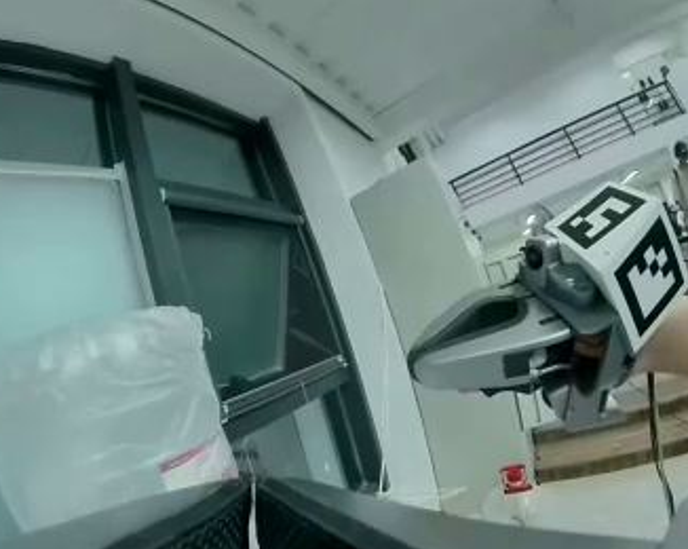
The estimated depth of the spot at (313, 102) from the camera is 6.2 feet.
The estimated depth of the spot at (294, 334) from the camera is 5.5 feet.
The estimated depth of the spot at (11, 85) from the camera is 2.3 feet.
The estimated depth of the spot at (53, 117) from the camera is 2.8 feet.
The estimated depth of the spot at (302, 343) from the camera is 5.4 feet.
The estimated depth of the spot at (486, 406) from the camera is 4.2 feet.
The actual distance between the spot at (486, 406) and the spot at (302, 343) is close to 3.0 feet.
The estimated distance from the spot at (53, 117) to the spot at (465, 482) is 7.6 feet.
